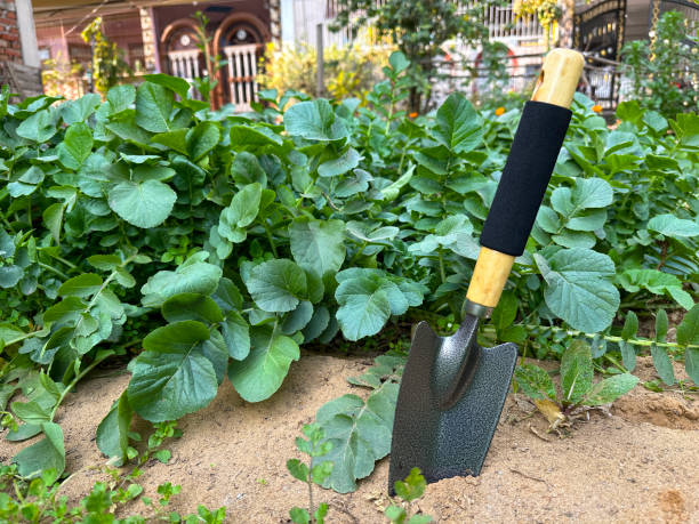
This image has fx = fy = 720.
The wooden handle is approximately 24 mm in width.
For the black rubber grip, the width is 30 mm.
Measured from the camera, the garden trowel is 519 mm away.
By my estimate, the trowel metal blade near [448, 404] is 517 mm from the camera.
Between the wooden handle and the black rubber grip, the bigger item is the wooden handle.
The distance from the small weed sprout near [571, 386] to the wooden handle near [548, 93] is 206 mm.
The longest visible dimension of the garden trowel is 326 mm.
